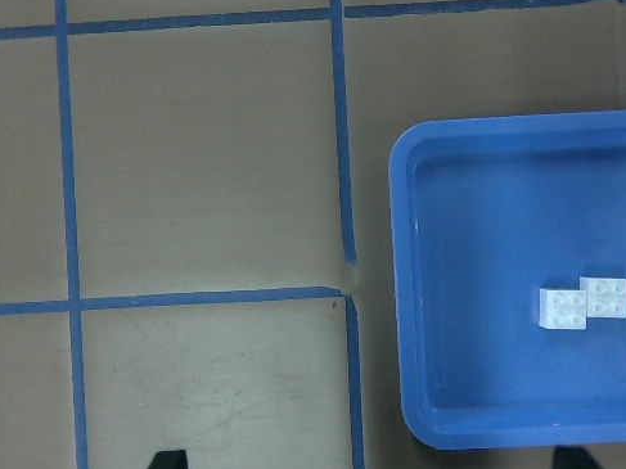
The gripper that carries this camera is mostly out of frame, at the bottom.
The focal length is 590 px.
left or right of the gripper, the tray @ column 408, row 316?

I'd say right.

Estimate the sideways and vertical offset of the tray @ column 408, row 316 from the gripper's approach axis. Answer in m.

It's 0.05 meters right and 0.04 meters down in the gripper's frame.

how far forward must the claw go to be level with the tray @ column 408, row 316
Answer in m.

0.32 meters in the pointing direction.

